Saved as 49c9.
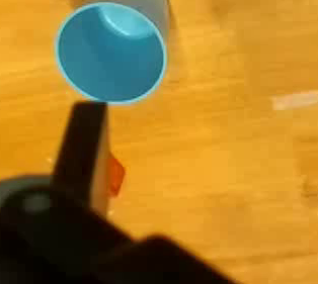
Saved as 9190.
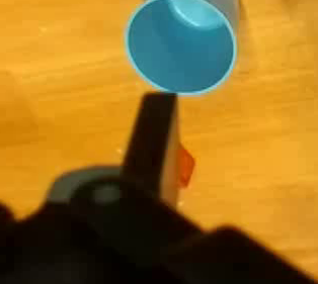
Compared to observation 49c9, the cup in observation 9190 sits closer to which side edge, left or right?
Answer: right
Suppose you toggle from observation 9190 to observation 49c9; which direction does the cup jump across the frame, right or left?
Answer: left
